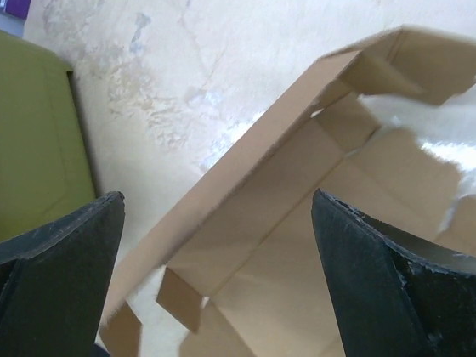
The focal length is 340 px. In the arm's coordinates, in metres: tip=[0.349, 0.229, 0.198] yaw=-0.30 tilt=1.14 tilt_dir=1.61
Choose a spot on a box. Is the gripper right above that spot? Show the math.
Box: pixel (235, 241)
Going straight down, the gripper lands at: (337, 204)
Gap right in the image ≈ -0.075 m
Gap up in the image ≈ -0.032 m
Image right, in the arm's axes = (cos(yaw), sin(yaw)) = (cos(-0.30), sin(-0.30)) = (0.955, -0.296)
Image up, in the arm's axes = (-sin(yaw), cos(yaw)) = (0.296, 0.955)
Move = gap right × image right + gap up × image up = -0.075 × (0.955, -0.296) + (-0.032) × (0.296, 0.955) = (-0.081, -0.008) m
Target = tip + move = (0.349, 0.229) + (-0.081, -0.008) = (0.268, 0.221) m
Distance to move = √((-0.081)² + (-0.008)²) = 0.081 m
Lined up (within 0.02 m)? 0.081 ≥ 0.02, so no
